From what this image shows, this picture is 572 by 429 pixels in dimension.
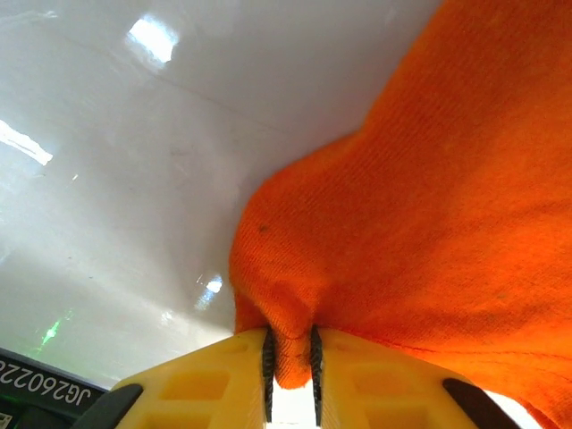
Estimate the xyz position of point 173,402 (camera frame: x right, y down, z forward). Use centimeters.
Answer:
(-1.9, 3.2, 5.9)

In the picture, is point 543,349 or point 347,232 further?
point 543,349

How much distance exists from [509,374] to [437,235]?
0.07 meters

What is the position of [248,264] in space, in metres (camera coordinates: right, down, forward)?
(-0.008, 0.011, 0.076)

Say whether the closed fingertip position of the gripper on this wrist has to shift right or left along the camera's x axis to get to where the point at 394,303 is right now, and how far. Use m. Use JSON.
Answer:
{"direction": "right", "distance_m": 0.024}

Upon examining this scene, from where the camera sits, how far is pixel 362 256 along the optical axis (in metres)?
0.07

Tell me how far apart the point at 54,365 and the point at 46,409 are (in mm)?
15

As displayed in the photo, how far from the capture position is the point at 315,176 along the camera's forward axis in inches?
2.47

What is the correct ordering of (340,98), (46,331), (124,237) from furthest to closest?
1. (46,331)
2. (124,237)
3. (340,98)

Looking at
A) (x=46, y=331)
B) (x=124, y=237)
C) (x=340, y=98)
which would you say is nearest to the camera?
(x=340, y=98)

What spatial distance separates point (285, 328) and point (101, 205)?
49 millimetres

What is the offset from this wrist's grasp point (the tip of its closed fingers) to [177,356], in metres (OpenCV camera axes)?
(-0.035, 0.009, 0.015)

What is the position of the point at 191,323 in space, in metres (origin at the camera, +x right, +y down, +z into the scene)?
(-0.026, 0.030, 0.097)

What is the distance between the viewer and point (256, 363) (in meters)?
0.07

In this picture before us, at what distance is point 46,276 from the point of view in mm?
86

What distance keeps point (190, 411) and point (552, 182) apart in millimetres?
76

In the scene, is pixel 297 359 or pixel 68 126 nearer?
pixel 68 126

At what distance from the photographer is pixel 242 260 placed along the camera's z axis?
0.250ft

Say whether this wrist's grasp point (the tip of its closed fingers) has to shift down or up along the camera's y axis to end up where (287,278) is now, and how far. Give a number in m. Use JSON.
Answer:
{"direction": "up", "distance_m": 0.021}

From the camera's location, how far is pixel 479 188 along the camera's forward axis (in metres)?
0.07

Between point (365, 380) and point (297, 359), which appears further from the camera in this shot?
point (297, 359)

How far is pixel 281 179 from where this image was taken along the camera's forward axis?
0.06m

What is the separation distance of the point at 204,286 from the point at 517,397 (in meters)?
0.10

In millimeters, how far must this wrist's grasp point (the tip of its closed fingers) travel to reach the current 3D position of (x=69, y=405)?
88

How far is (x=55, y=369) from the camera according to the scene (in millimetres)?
122

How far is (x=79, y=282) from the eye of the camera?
0.09 metres
